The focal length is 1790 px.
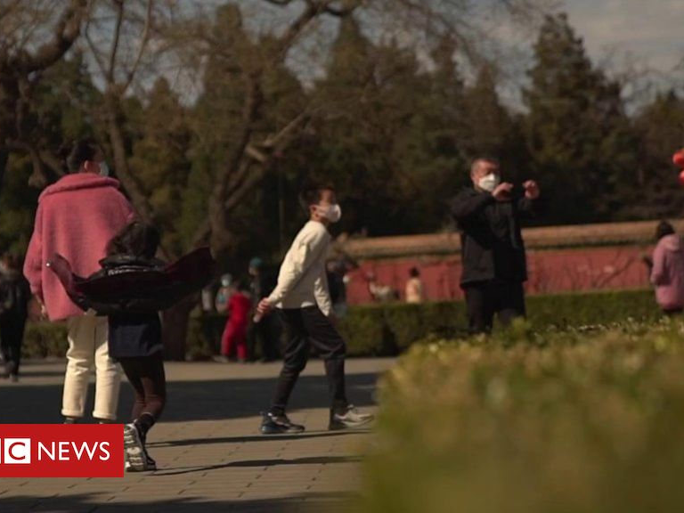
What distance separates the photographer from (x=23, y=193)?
176ft

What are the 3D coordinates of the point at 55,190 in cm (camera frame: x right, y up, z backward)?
(-172, 40, -1076)

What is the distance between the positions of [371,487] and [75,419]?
781 cm

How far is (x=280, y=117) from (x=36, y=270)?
62.6 ft

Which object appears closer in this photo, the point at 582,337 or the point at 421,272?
the point at 582,337

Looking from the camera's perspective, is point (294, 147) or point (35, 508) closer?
point (35, 508)

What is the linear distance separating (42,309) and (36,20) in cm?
1630

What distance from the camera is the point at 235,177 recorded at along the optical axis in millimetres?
30299

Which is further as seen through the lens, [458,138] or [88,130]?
[458,138]

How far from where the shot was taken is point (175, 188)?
66486 mm

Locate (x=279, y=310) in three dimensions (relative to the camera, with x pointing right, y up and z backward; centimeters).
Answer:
(-43, -37, -1223)

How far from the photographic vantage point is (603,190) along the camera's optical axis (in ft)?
261

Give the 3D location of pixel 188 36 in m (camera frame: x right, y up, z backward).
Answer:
(-2.32, 3.32, -27.01)

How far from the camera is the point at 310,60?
1108 inches

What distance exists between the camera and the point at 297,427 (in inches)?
485

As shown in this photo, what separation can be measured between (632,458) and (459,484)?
0.29 metres

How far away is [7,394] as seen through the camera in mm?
18873

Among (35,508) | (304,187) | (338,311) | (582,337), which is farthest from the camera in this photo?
(338,311)

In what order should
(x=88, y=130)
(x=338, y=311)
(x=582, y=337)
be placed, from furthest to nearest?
(x=88, y=130) > (x=338, y=311) > (x=582, y=337)

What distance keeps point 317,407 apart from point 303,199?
3.02 m

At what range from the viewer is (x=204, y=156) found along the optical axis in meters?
63.7

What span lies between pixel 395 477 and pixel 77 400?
7809mm

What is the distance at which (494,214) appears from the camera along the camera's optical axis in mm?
11813
